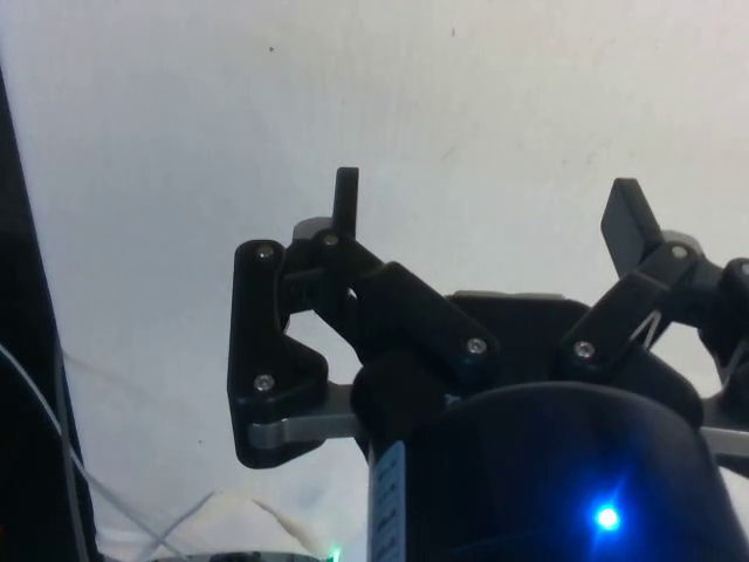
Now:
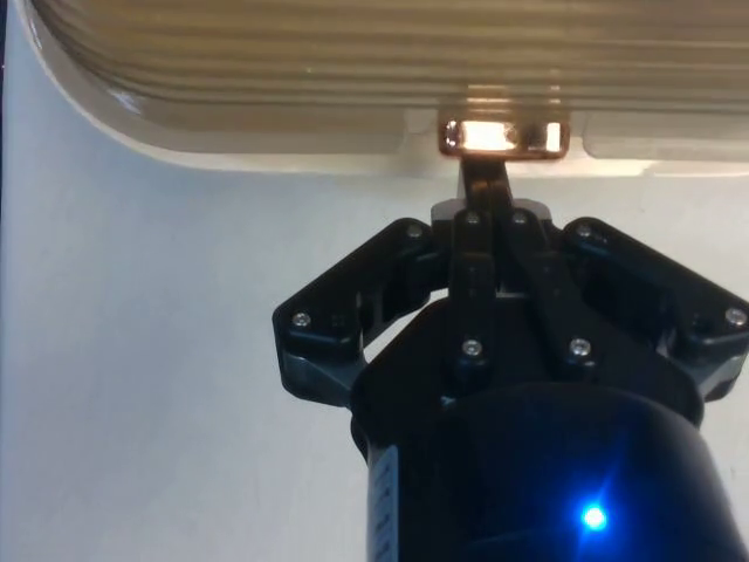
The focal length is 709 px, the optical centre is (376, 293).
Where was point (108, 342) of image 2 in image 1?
[107, 85]
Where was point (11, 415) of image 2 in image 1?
[32, 165]
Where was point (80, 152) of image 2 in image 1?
out of view
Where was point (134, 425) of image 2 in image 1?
[149, 170]
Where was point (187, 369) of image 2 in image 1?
[189, 110]
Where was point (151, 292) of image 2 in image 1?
[138, 26]
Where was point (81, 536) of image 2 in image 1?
[122, 278]
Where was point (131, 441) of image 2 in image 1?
[150, 187]
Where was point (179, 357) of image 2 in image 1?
[179, 98]
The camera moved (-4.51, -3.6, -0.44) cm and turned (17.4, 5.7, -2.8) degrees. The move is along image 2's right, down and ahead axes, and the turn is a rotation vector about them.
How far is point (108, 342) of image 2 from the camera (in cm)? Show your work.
Match in image 1: (107, 85)
Lens distortion: small
With the camera's turn undone = (107, 85) rotated by (-17.4, -5.7, 2.8) degrees = (42, 288)
Parallax in x = 42 − 108 = -66 px
Pixels from centre = 42 − 376 = -334 px
Depth = (focal length × move right − pixels from centre × move ahead) / parallax = (709 × (-4.51) − (-334) × (-0.44)) / (-66) = (-3197.59 − 146.96) / (-66) = -3344.55 / (-66) = 50.7 cm
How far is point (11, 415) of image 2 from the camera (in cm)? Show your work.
Match in image 1: (32, 165)
Lens distortion: small
With the camera's turn undone = (32, 165) rotated by (-17.4, -5.7, 2.8) degrees = (-53, 362)
Parallax in x = -53 − 11 = -64 px
Pixels from centre = -53 − 376 = -429 px
Depth = (focal length × move right − pixels from centre × move ahead) / parallax = (709 × (-4.51) − (-429) × (-0.44)) / (-64) = (-3197.59 − 188.76) / (-64) = -3386.35 / (-64) = 52.9 cm
